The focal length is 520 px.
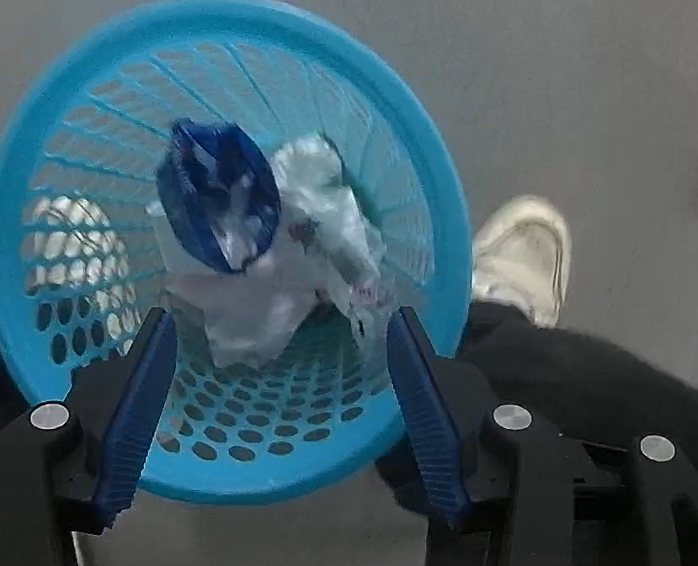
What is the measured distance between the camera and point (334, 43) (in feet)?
0.624

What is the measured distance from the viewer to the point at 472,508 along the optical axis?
7.4cm

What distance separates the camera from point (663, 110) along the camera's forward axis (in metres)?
0.423

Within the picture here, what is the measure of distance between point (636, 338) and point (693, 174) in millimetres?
171

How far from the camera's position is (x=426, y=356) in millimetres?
106

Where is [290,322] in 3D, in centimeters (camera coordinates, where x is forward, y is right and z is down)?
(35.7, -4.0, 2.8)

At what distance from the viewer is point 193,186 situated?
30.4 centimetres

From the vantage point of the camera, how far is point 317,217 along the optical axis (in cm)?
33.4

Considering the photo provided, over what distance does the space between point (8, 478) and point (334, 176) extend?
0.299m

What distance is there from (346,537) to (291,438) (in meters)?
0.274

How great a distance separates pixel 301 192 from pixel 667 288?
37.4 cm

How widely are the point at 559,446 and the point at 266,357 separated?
0.294 m

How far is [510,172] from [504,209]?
1.45 inches

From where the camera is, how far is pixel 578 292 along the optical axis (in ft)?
1.480

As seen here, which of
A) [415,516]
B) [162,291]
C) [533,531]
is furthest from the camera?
[415,516]

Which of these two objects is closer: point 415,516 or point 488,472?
point 488,472

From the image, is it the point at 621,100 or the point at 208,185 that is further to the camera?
the point at 621,100

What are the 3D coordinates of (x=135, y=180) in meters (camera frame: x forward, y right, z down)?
(0.339, -0.150, -0.070)

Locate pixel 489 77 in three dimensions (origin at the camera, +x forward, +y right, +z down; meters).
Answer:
(0.431, 0.132, -0.180)

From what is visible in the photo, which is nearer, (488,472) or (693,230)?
(488,472)

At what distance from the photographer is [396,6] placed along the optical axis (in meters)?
0.427

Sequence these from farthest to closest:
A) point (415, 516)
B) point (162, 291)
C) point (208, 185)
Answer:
1. point (415, 516)
2. point (162, 291)
3. point (208, 185)

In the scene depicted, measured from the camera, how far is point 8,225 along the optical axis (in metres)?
0.232
